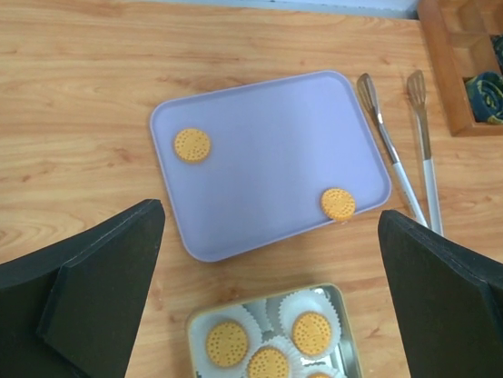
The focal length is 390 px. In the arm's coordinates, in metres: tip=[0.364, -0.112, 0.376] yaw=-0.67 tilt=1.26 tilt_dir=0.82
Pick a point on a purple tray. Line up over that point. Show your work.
Purple tray: pixel (284, 125)
Spot straight below the gripper: (200, 284)
Error right in the picture ≈ 0.101 m
Error up in the picture ≈ 0.222 m
Picture right, in the arm's axes = (cos(yaw), sin(yaw)) = (cos(-0.67), sin(-0.67)) = (0.784, -0.621)
Picture up, in the arm's axes = (-sin(yaw), cos(yaw)) = (0.621, 0.784)
Move = error right × picture right + error up × picture up = 0.101 × (0.784, -0.621) + 0.222 × (0.621, 0.784) = (0.217, 0.111) m
Target = tip + move = (0.364, -0.112) + (0.217, 0.111) = (0.581, -0.001) m
Distance to move = √(0.217² + 0.111²) = 0.244 m
Lined up to begin with (within 0.02 m)? 0.244 ≥ 0.02, so no
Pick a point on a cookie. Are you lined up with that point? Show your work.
Cookie: pixel (191, 141)
Spot straight below the gripper: (200, 284)
Error right in the picture ≈ -0.028 m
Error up in the picture ≈ 0.178 m
Picture right, in the arm's axes = (cos(yaw), sin(yaw)) = (cos(-0.67), sin(-0.67)) = (0.784, -0.621)
Picture up, in the arm's axes = (-sin(yaw), cos(yaw)) = (0.621, 0.784)
Move = error right × picture right + error up × picture up = -0.028 × (0.784, -0.621) + 0.178 × (0.621, 0.784) = (0.089, 0.157) m
Target = tip + move = (0.364, -0.112) + (0.089, 0.157) = (0.453, 0.045) m
Distance to move = √(0.089² + 0.157²) = 0.180 m
Lined up (within 0.02 m)? 0.180 ≥ 0.02, so no
